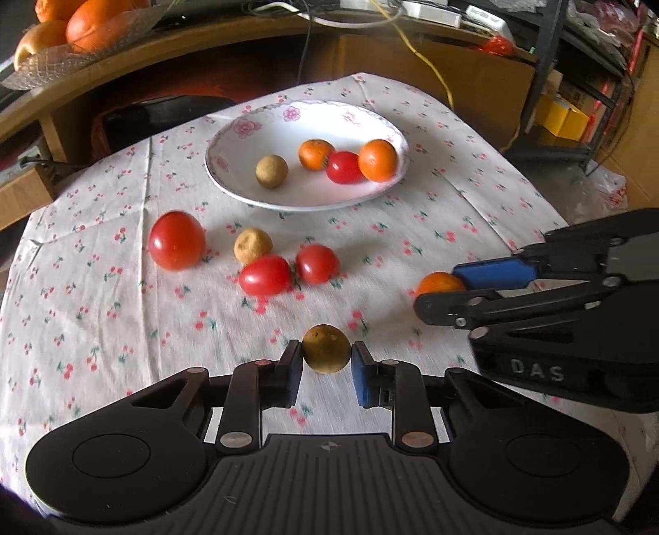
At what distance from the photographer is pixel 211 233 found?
0.235 metres

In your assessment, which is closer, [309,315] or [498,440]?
[498,440]

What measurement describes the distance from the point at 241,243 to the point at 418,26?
1.395ft

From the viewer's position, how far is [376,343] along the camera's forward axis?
0.188 metres

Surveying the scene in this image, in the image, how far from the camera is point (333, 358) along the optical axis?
0.473 ft

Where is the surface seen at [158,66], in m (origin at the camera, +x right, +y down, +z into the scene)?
(-0.277, -0.346, 0.355)

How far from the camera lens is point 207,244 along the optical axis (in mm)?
228

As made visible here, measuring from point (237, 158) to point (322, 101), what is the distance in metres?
0.120

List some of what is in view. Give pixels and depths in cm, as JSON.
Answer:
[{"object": "small tomato", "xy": [344, 167], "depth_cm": 24.1}, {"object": "white plate", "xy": [246, 136], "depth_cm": 28.6}, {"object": "big tomato", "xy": [176, 241], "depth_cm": 18.9}, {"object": "cloth", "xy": [103, 312], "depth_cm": 18.7}, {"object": "longan", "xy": [327, 349], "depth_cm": 14.4}]

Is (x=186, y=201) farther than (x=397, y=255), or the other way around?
(x=186, y=201)

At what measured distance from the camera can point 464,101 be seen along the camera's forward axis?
1.474 feet

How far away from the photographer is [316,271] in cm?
19.6

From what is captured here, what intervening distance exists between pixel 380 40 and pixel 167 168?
0.332m

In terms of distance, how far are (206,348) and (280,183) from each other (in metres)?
0.148

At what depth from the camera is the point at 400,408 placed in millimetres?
75

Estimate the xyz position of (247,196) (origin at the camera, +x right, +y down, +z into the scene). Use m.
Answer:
(-0.059, -0.059, 0.214)

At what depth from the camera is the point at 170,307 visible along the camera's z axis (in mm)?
195

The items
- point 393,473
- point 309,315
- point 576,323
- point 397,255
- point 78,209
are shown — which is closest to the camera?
point 393,473
